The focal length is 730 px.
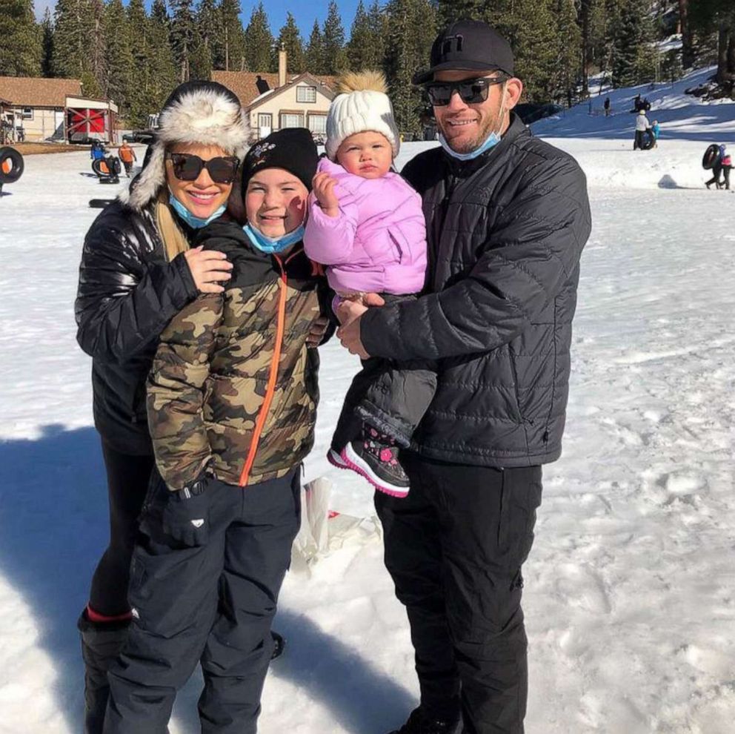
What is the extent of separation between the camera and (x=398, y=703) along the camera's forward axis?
2.66 meters

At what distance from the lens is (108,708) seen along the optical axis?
2.16m

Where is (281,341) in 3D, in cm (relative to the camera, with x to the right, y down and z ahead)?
(-25, -7, 211)

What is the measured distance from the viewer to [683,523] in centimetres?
364

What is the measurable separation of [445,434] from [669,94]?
46.4 meters

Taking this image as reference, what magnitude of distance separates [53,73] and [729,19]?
66918 mm

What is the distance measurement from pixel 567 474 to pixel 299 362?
2.55 meters

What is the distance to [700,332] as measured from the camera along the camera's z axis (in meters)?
6.94

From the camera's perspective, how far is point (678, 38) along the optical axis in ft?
197

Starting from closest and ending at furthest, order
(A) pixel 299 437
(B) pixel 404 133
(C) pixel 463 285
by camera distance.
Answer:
(C) pixel 463 285 < (A) pixel 299 437 < (B) pixel 404 133

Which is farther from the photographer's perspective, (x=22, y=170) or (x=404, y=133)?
(x=404, y=133)

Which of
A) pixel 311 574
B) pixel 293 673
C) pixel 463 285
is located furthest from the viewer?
pixel 311 574

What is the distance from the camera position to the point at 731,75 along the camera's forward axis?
37.5m

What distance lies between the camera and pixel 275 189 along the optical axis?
2.08 meters

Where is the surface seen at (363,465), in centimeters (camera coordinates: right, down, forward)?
(-1, 29, 215)

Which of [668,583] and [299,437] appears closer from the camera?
[299,437]

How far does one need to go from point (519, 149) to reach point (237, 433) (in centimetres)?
112

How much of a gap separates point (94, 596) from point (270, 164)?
1.57m

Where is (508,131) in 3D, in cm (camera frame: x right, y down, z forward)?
(40, -66, 205)

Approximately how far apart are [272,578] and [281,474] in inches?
12.6

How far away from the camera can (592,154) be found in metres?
25.7

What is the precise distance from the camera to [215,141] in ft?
7.15

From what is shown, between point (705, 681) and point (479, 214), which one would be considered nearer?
point (479, 214)
